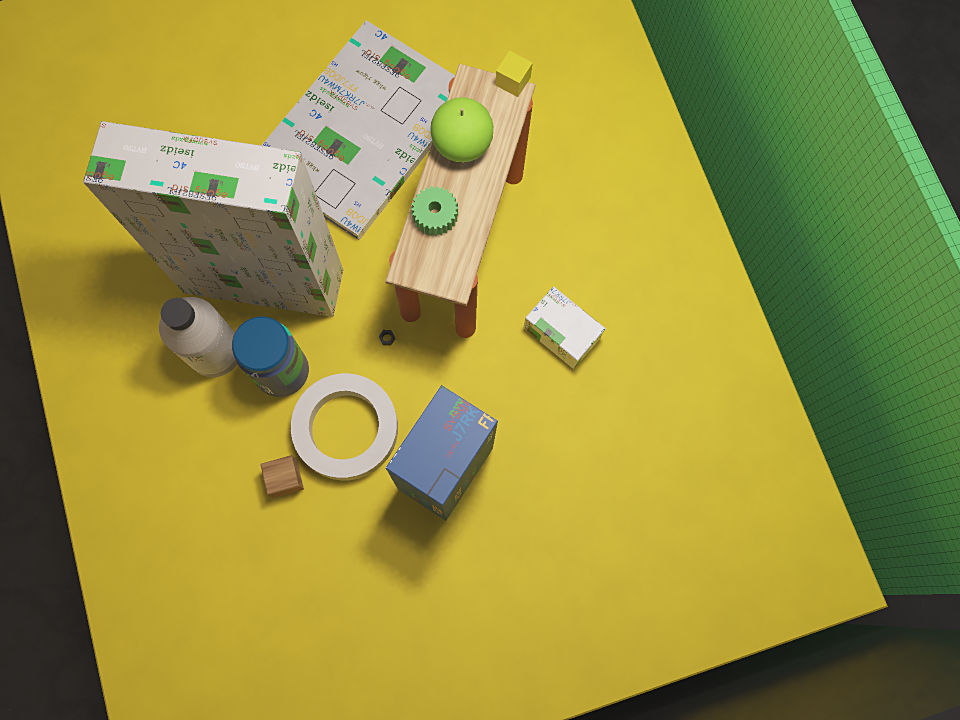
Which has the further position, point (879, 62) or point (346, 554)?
point (346, 554)

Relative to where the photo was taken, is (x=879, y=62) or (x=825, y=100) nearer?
(x=879, y=62)

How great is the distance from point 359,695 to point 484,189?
1.748 ft

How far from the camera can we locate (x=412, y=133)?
3.561 feet

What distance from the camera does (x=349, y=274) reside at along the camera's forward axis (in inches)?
41.62

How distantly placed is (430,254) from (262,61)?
42.1 cm

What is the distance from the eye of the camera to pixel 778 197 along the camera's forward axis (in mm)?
1096

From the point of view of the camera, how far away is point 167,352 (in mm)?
1029

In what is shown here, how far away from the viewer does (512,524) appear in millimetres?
986

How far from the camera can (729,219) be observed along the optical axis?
125.5 centimetres

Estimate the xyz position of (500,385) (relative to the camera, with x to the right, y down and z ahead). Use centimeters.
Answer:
(2.3, 2.9, 102.6)

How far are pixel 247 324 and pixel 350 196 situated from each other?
22.8cm

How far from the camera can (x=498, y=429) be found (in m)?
1.013

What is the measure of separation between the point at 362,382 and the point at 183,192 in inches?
12.19

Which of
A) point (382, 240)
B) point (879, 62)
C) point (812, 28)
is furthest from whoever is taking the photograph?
point (382, 240)

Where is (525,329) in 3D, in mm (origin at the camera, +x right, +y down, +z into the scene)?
(52, -35, 1042)

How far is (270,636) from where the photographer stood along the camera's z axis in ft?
3.125
